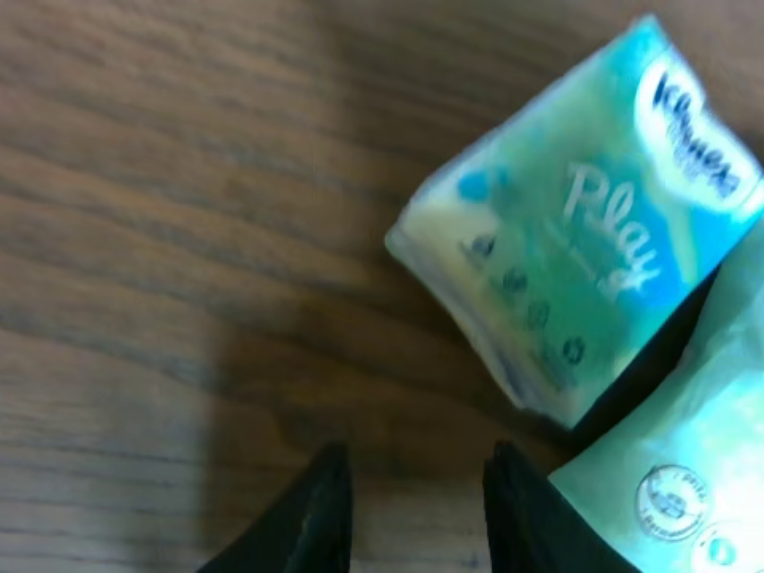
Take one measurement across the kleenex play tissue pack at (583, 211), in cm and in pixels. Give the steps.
Real span ~ 4.8 cm
Edge pixels: (509, 120), (669, 315)
Apparent span = sqrt((669 - 509)**2 + (315 - 120)**2) = 252 px
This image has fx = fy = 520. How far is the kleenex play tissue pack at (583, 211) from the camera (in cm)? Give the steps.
Distance = focal length * real span / apparent span = 520 * 4.8 / 252 = 9.9 cm
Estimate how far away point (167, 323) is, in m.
0.11
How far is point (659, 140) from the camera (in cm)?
10.1
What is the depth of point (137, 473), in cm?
10.3
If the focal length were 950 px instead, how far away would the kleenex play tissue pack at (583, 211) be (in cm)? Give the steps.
Distance = focal length * real span / apparent span = 950 * 4.8 / 252 = 18.1 cm
